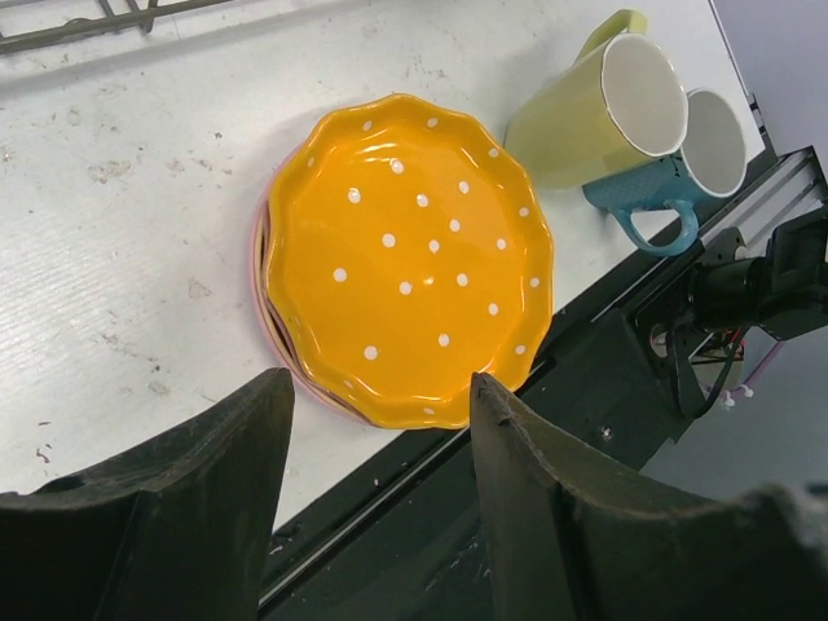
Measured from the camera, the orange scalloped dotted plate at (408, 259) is 337 millimetres away.
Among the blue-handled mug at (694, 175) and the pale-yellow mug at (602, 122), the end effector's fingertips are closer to the pale-yellow mug.
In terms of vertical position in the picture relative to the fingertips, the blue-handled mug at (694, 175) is further up.
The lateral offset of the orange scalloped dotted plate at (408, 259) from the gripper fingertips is 9 millimetres to the right.
